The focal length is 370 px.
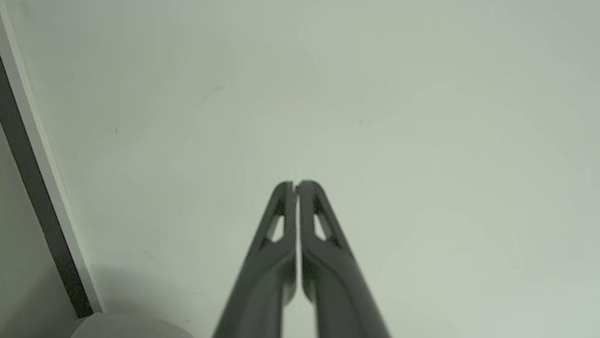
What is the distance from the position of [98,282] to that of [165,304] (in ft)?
0.517

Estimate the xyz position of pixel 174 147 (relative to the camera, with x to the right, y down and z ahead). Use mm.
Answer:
(-222, -38, 646)

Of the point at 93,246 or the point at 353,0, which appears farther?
the point at 93,246

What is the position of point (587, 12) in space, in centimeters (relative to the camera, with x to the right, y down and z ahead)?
(42.5, -23.1, 54.1)

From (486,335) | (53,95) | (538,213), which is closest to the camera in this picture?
(53,95)

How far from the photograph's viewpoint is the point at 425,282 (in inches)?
31.90

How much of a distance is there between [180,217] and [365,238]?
37.0 cm

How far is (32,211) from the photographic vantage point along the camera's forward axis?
69.9cm

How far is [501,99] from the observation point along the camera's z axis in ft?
1.996

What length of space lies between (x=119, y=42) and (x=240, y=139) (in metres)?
0.243

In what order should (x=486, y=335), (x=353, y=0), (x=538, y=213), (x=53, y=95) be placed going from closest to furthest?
(x=353, y=0), (x=53, y=95), (x=538, y=213), (x=486, y=335)

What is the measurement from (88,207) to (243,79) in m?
0.412

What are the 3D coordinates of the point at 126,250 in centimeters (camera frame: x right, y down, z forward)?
(-36.4, 17.1, 76.3)

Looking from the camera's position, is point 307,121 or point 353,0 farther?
point 307,121

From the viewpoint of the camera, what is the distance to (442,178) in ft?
2.241

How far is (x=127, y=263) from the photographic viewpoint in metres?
0.783

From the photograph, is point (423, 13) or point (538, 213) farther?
point (538, 213)

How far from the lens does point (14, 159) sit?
0.645 metres

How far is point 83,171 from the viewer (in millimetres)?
669

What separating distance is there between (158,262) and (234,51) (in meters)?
0.483

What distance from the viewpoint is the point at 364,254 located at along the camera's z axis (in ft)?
2.525

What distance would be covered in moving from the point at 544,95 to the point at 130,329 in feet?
2.738

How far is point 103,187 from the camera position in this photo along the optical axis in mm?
686
